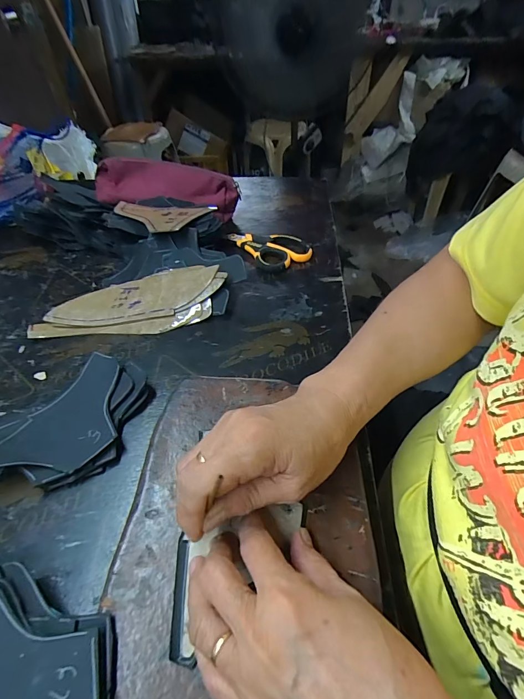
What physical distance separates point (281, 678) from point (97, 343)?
1.183 feet

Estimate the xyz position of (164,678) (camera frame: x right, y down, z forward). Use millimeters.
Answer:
(-55, 185, 203)

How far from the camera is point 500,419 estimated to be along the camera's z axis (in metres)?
0.20

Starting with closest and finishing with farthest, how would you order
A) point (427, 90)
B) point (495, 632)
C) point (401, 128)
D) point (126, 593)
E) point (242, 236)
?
point (495, 632) → point (126, 593) → point (242, 236) → point (427, 90) → point (401, 128)

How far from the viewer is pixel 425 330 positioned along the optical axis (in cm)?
28.8

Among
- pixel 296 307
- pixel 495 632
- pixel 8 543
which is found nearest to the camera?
pixel 495 632

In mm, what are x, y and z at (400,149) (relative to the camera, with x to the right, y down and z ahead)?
(646, -935, 1684)

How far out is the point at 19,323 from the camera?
451 millimetres

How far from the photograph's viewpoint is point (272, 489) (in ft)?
0.72

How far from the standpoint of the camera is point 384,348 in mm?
282

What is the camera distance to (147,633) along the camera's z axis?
0.712ft

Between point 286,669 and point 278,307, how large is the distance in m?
0.35

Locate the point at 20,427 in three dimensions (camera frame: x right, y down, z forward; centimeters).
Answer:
(-21.6, 7.0, 32.2)

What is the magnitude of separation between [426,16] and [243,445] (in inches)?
84.34

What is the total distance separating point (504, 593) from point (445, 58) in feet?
6.24

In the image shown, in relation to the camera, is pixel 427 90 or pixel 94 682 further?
pixel 427 90

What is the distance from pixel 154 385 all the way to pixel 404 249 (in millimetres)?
1525

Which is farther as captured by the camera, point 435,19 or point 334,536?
point 435,19

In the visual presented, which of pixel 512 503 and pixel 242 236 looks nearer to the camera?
pixel 512 503

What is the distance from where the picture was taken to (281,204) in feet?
2.05

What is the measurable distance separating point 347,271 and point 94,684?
1.66 meters

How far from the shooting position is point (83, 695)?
0.19 m

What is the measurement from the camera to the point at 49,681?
19.5cm
